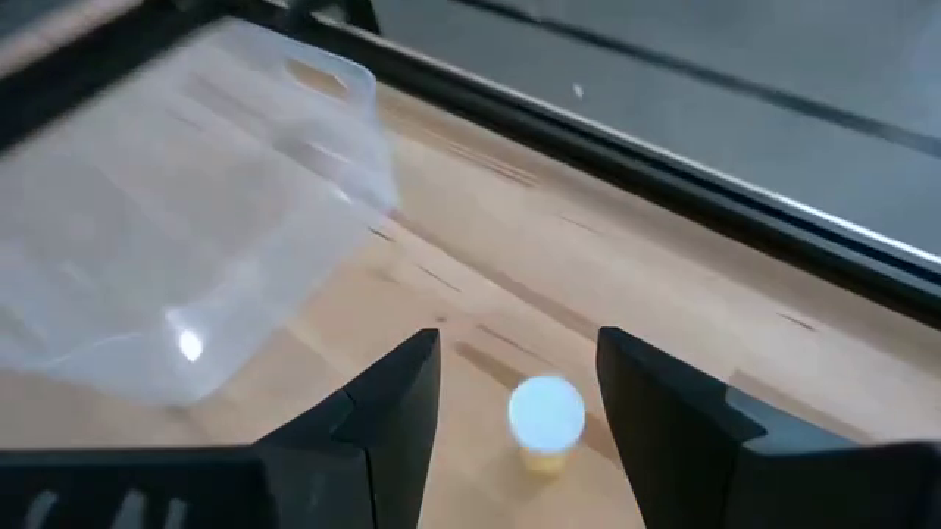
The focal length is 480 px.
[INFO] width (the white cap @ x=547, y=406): 2.6 cm.
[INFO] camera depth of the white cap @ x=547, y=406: 16.3 cm.
